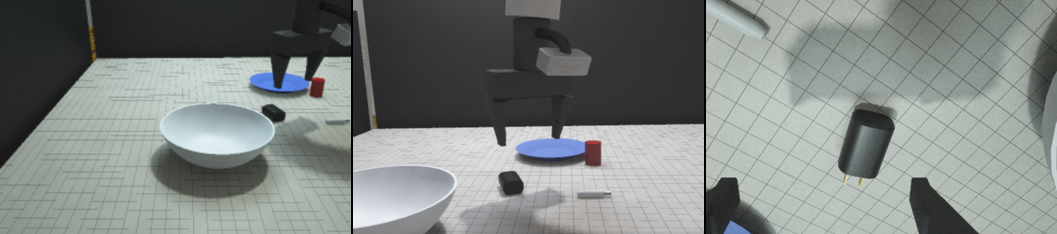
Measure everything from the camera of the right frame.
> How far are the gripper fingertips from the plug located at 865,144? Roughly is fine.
0.06 m
